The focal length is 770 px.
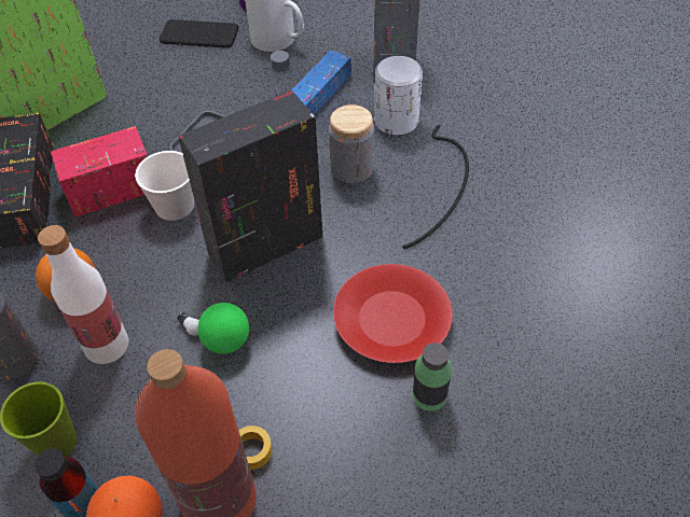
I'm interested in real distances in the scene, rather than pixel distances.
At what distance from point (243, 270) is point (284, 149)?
0.698ft

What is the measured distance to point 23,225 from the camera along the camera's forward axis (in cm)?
110.5

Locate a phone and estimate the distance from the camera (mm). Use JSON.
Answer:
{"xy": [198, 33], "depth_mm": 1436}

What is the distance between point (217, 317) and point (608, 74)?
0.832 m

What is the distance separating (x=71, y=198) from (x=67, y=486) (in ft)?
1.593

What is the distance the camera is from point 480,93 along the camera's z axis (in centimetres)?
132.8

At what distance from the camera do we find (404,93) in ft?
3.914

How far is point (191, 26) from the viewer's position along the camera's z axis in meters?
1.451

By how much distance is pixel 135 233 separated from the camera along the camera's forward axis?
1.147 m

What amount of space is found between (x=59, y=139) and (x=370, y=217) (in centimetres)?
54.8

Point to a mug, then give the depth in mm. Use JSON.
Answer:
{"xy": [273, 24], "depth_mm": 1366}

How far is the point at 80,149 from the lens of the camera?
3.761 feet

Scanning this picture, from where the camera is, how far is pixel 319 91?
1283mm

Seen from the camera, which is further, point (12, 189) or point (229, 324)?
point (12, 189)

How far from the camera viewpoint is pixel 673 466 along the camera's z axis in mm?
910

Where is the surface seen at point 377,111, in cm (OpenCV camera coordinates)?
(5.3, -23.9, 124.5)

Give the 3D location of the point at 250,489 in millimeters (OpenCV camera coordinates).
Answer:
(-105, 258, 853)
